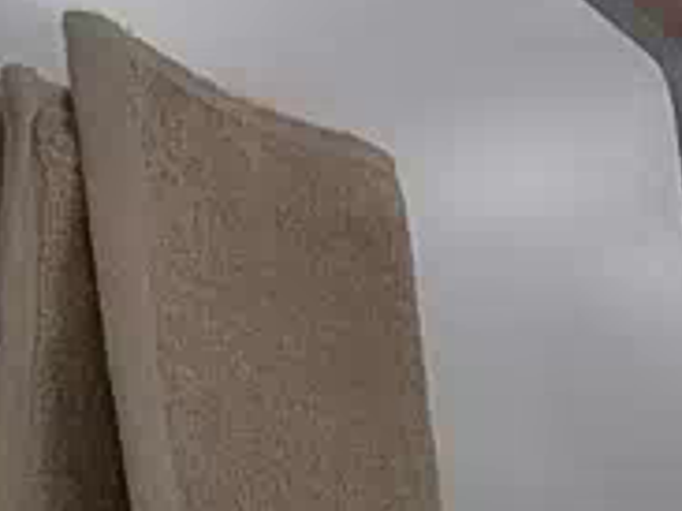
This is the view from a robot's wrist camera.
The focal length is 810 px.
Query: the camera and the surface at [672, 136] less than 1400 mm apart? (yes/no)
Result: yes
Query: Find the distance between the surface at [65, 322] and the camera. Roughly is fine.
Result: 191 mm
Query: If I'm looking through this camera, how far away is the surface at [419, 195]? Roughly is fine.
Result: 413 mm
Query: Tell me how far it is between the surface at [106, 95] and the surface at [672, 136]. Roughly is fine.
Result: 639 mm
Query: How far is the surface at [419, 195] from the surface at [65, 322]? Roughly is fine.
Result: 249 mm
